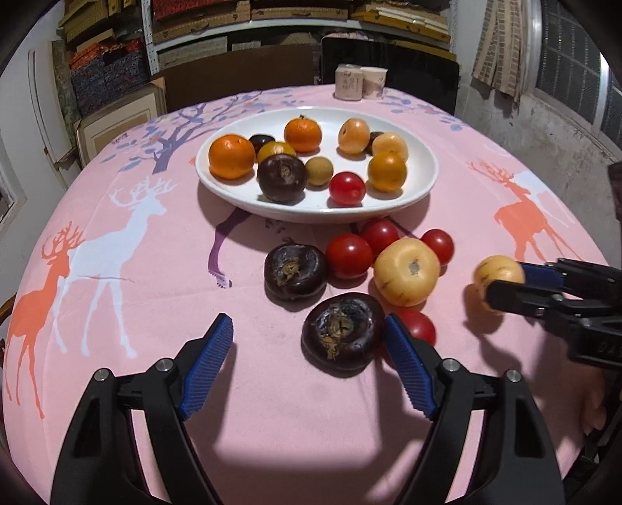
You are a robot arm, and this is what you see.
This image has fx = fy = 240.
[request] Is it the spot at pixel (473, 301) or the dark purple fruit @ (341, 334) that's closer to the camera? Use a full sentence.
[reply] Between the spot at pixel (473, 301) and the dark purple fruit @ (341, 334), the one that comes first in depth is the dark purple fruit @ (341, 334).
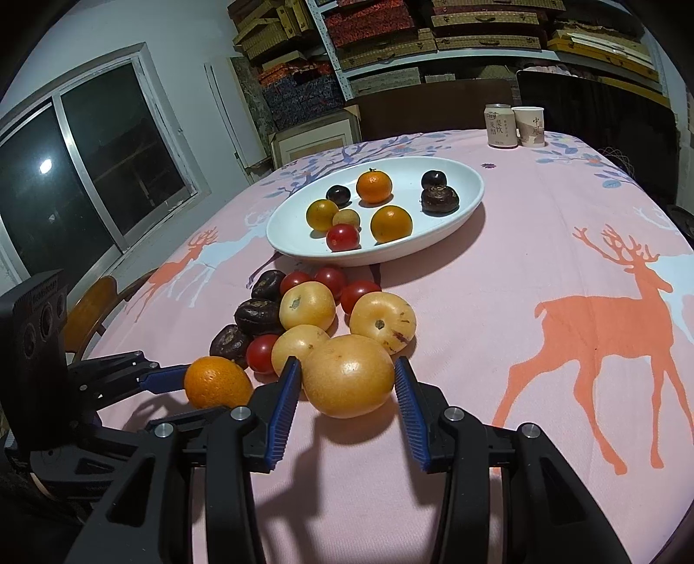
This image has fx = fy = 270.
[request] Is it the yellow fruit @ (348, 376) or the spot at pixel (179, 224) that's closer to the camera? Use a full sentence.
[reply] Between the yellow fruit @ (348, 376) and the spot at pixel (179, 224), the one that comes first in depth is the yellow fruit @ (348, 376).
